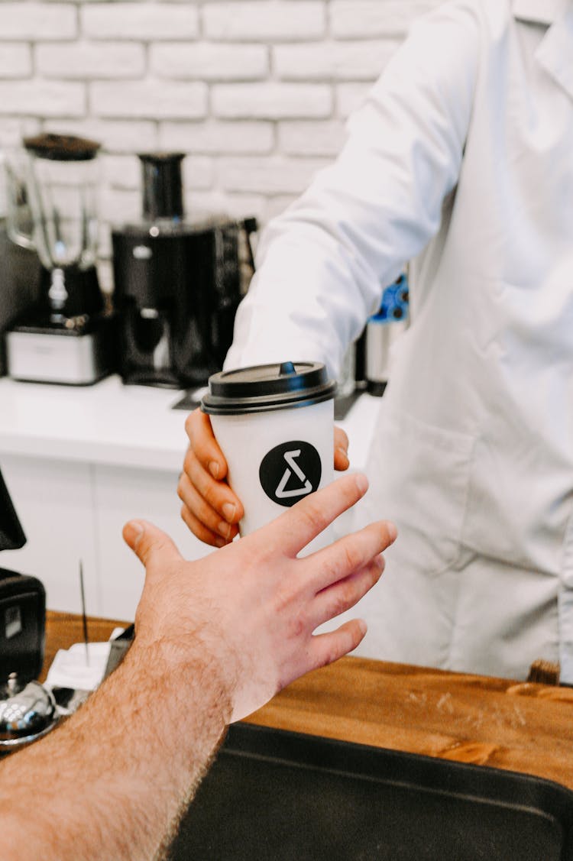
**Question:** width of the black electronic device at (x=176, y=283)? Measure in centimeters. Leave out the unit.
**Answer:** 20

**Question:** width of the disposable coffee cup at (x=273, y=435)? Measure in centimeters. Leave out the unit.
**Answer:** 9

**Question:** How long is the black plastic lid at (x=268, y=387) from one end to the other? Measure in centimeters. Leave out the unit.
**Answer:** 9

**Question:** how long the blender base at (x=63, y=351) is? Measure in centimeters. Leave out the unit.
**Answer:** 18

**Question:** The disposable coffee cup at (x=273, y=435) — real length? Measure in centimeters. Leave out the unit.
**Answer:** 14

**Question:** Tell me the actual length of the black electronic device at (x=176, y=283). Measure in centimeters. Leave out the unit.
**Answer:** 36

